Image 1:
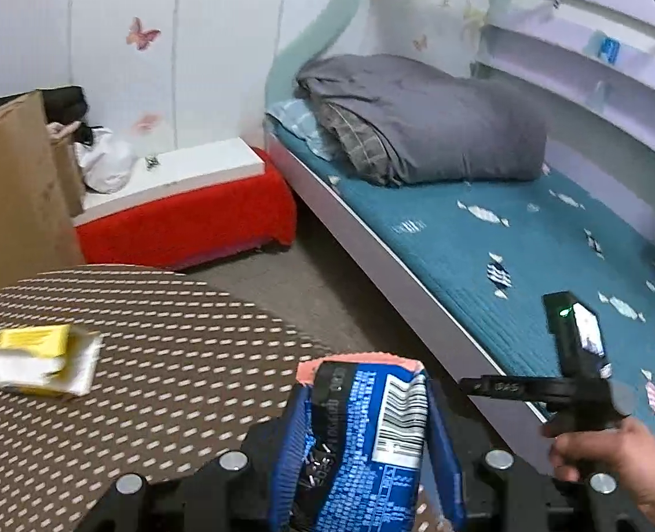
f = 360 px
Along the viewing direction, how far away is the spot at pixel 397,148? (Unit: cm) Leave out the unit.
95.8
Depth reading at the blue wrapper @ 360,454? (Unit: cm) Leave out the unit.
9.2
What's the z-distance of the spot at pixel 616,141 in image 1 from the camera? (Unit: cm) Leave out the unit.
110.9
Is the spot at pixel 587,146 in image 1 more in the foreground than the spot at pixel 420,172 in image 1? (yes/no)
no
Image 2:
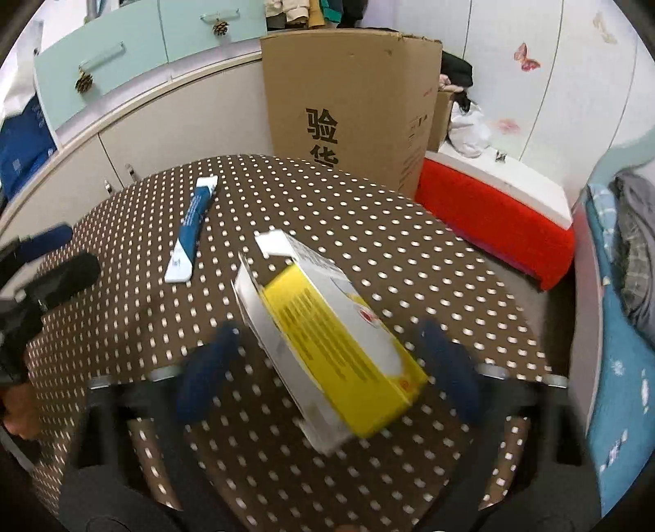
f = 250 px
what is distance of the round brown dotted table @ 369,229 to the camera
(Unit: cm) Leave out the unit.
17.9
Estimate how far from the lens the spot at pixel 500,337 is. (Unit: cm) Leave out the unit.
12.2
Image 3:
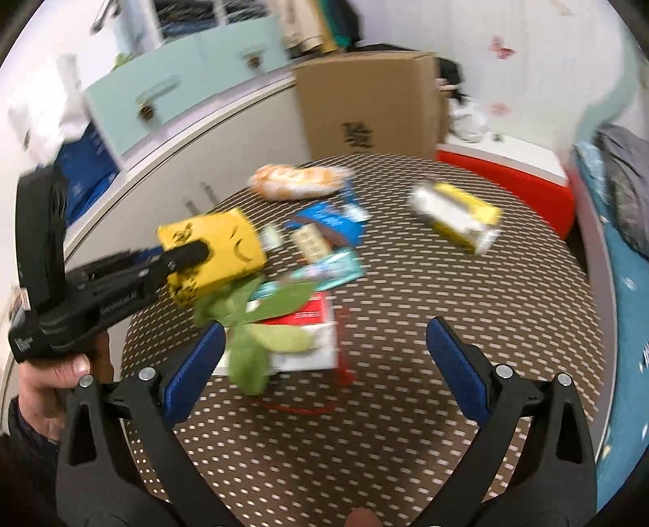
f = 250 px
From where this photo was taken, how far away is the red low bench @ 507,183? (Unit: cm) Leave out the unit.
89.0
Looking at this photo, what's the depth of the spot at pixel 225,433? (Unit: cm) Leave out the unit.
15.7
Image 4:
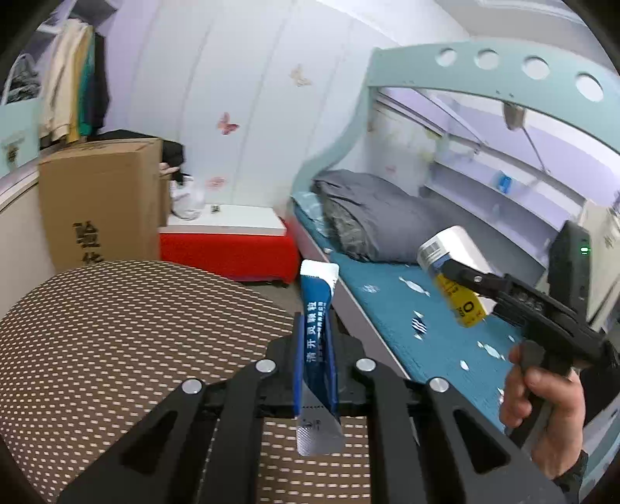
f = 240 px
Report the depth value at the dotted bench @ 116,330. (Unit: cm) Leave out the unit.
21.3
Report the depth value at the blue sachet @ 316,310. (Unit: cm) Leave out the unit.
12.1
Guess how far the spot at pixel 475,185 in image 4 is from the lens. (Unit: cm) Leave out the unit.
140.3
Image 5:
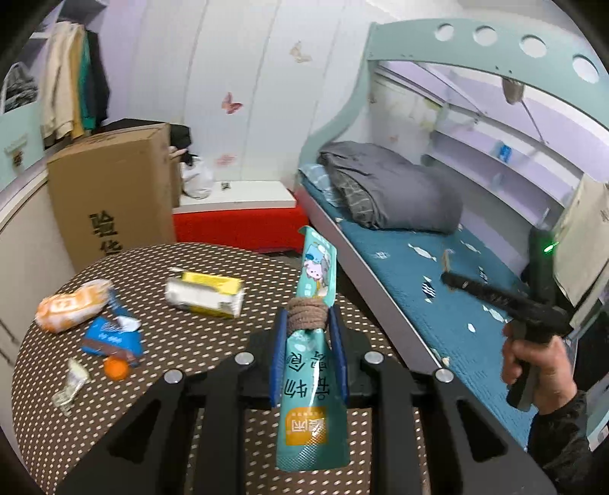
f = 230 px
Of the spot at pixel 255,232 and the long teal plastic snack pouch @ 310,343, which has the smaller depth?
long teal plastic snack pouch @ 310,343
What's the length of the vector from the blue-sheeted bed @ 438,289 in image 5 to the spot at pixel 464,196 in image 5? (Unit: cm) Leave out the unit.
114.7
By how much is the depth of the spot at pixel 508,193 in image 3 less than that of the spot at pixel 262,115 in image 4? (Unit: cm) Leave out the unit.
89.5
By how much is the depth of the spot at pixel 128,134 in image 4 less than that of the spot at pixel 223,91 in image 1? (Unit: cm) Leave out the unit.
43.5
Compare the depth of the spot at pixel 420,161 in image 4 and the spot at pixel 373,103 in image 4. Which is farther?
spot at pixel 420,161 in image 4
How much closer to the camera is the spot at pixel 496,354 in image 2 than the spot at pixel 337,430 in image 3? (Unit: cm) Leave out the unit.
3.6
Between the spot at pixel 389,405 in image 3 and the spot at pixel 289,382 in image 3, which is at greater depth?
spot at pixel 289,382 in image 3
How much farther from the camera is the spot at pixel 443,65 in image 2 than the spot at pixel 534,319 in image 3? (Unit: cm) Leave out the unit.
49.7
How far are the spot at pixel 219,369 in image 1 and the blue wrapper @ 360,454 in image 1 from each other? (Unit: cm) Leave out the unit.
16.2
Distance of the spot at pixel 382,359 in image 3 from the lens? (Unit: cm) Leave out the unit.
18.4
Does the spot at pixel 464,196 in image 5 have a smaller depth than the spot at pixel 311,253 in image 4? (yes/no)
no
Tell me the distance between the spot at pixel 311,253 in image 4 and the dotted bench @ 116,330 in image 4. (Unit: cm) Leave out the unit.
109.1
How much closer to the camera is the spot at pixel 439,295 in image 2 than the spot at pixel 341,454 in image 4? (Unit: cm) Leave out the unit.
3.4
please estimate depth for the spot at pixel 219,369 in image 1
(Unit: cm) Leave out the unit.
23.0
